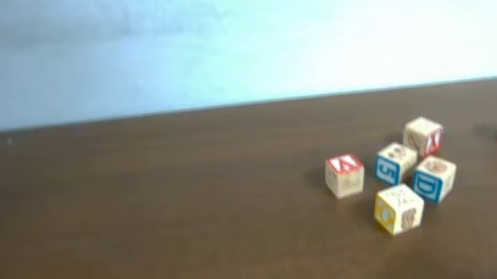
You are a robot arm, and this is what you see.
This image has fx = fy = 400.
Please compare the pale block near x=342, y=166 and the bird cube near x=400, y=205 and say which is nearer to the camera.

bird cube

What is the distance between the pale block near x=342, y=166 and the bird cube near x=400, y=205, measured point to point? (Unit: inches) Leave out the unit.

3.1

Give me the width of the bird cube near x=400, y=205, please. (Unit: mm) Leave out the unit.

45

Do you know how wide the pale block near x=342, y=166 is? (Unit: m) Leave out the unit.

0.040

